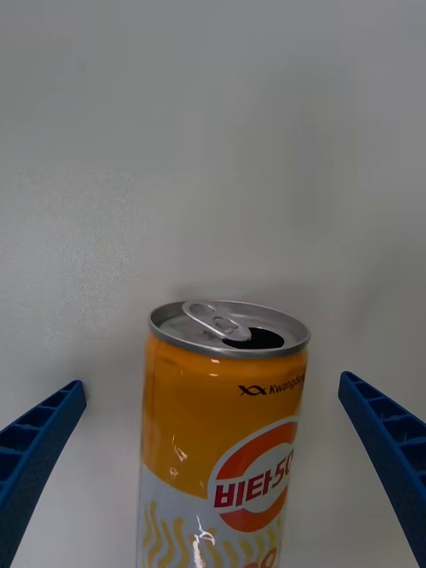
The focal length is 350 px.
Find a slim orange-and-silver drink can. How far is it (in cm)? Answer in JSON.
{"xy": [223, 435], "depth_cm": 9.3}
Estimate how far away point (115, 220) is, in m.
0.128
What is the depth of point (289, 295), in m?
0.144
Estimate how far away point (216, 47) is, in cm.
12.0
